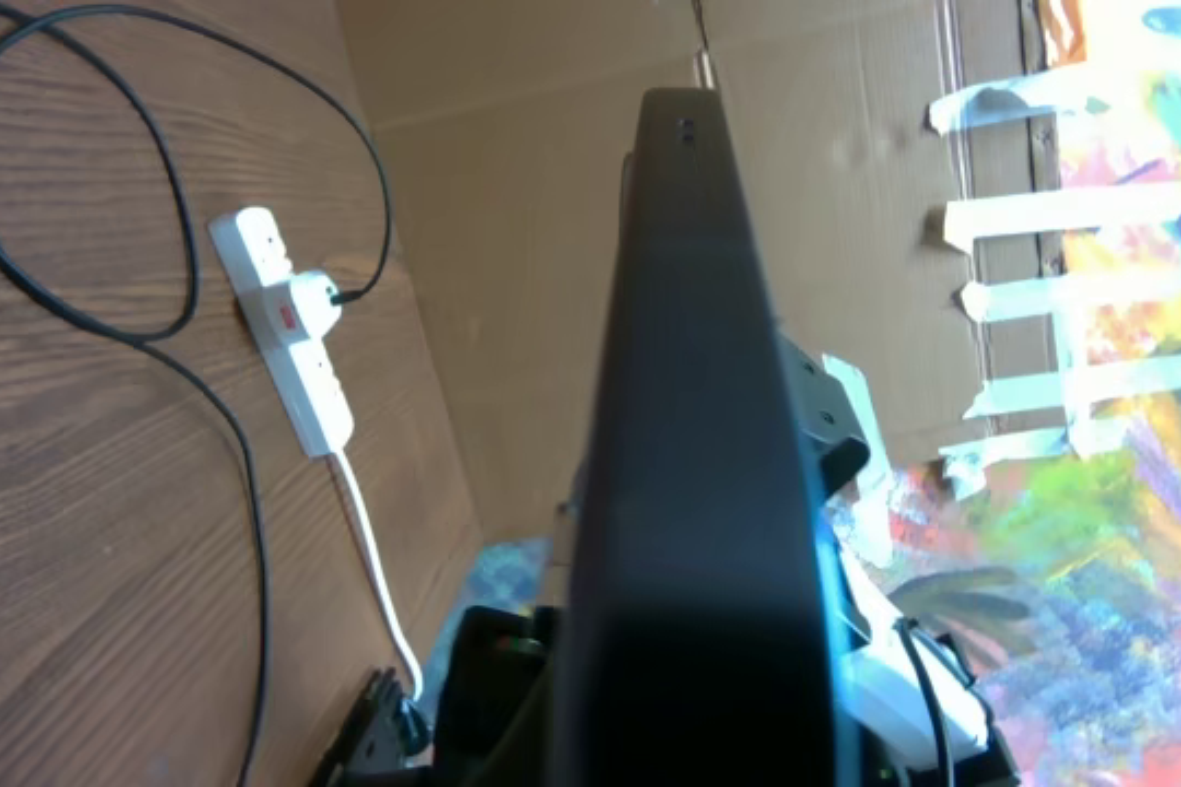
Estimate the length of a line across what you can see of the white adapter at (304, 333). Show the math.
Actual span ≈ 20.4 cm
Edges: (250, 207), (349, 438)
Span in pixels = √((349 − 250)² + (438 − 207)²) = 251 px
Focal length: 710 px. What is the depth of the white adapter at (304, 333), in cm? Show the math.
Distance = focal length × actual span ÷ span in pixels = 710 × 20.4 ÷ 251 = 57.7 cm
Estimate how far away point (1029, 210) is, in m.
0.899
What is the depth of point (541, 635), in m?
0.214
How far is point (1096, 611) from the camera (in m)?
1.034
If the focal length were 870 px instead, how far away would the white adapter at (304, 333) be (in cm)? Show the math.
Distance = focal length × actual span ÷ span in pixels = 870 × 20.4 ÷ 251 = 70.7 cm
